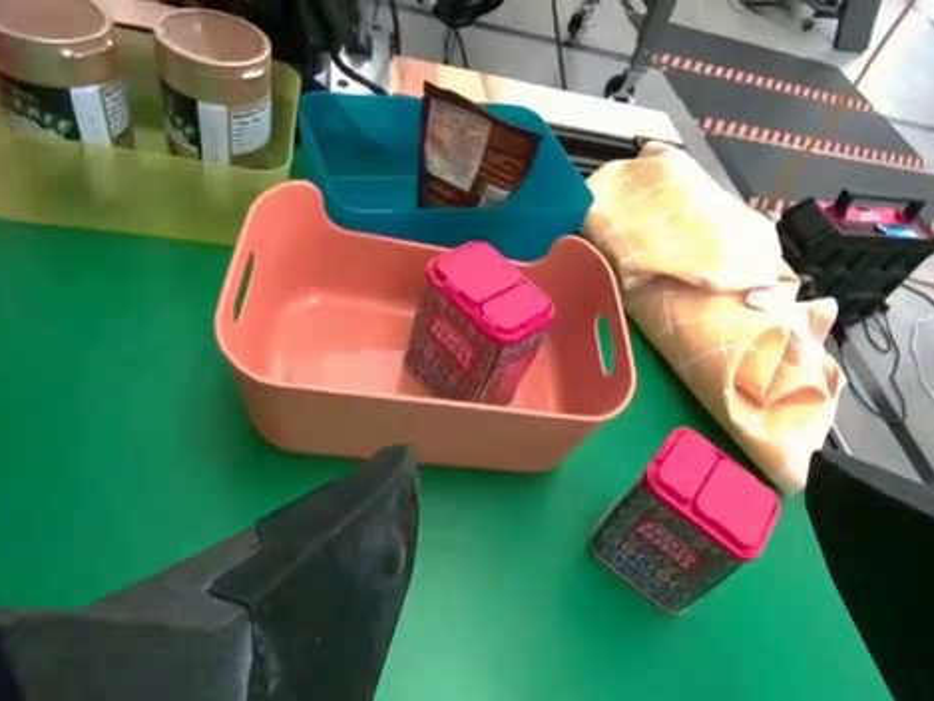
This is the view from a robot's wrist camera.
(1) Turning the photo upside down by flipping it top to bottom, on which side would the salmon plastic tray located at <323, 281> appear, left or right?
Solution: left
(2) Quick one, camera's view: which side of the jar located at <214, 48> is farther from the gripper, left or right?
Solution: left
